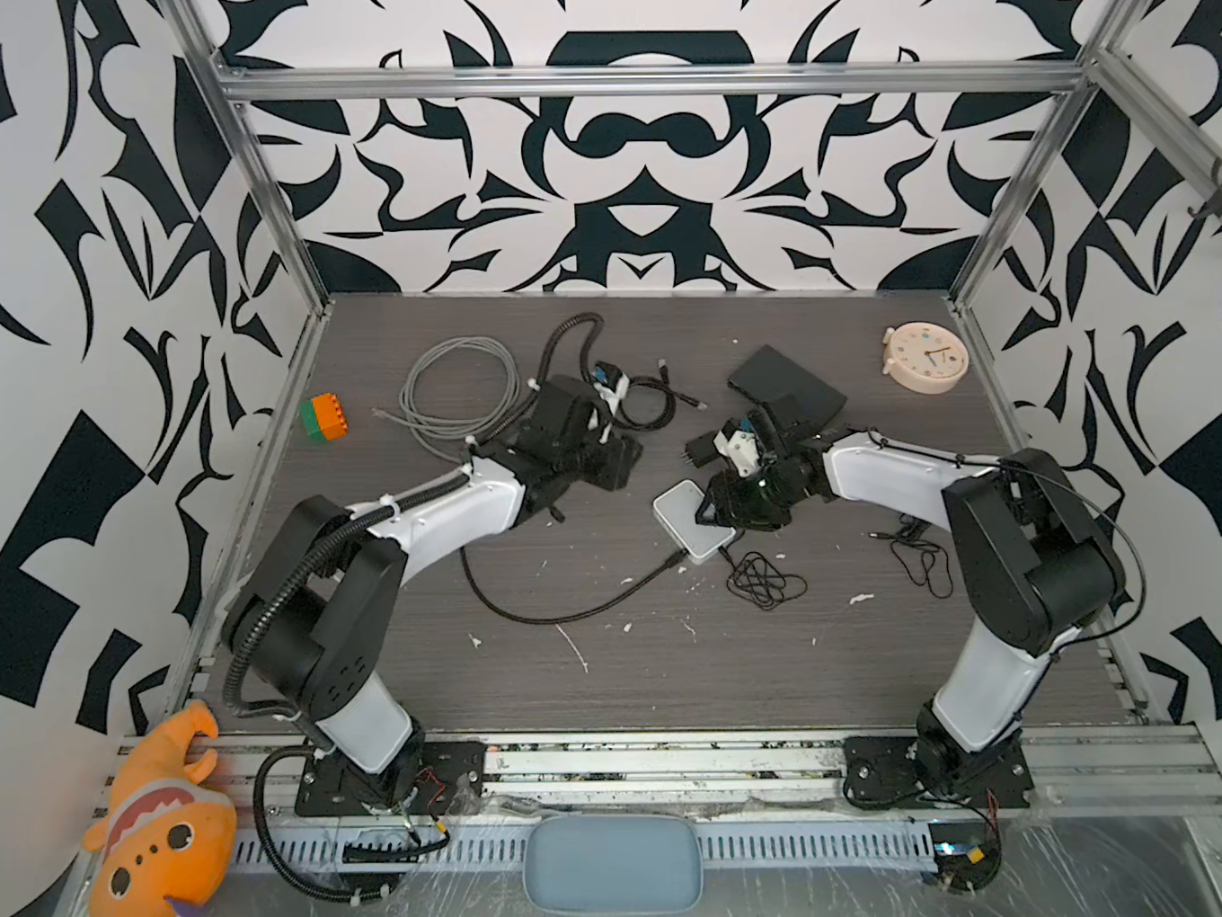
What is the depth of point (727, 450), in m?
0.919
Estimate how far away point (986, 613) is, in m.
0.525
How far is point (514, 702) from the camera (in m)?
0.813
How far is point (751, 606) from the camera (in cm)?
88.2
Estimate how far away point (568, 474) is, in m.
0.756
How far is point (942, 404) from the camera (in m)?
1.100
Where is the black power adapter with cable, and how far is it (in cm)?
(753, 575), 90.2 cm
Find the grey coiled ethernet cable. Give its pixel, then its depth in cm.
(420, 371), 111.8 cm
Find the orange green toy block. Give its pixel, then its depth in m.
(323, 416), 1.041 m
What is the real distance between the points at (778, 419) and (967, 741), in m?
0.356
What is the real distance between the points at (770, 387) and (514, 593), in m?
0.508
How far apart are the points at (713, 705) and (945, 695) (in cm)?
27.1
